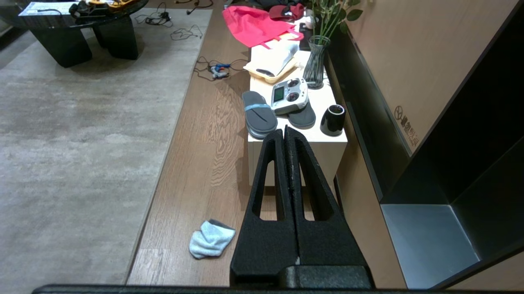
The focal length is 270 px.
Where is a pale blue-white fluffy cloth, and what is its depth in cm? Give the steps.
Location: (210, 241)
Edges: (196, 258), (222, 223)
Span in pixels = sqrt((222 - 196)^2 + (258 - 223)^2) = 44 px
Actual span ≈ 17.6 cm
Depth = focal length * actual span / span in pixels = 270 * 17.6 / 44 = 108.0 cm
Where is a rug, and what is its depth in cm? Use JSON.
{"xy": [90, 112], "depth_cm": 166.3}
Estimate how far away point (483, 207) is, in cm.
75.0
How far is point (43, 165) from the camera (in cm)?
137.2
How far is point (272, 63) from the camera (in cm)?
124.7
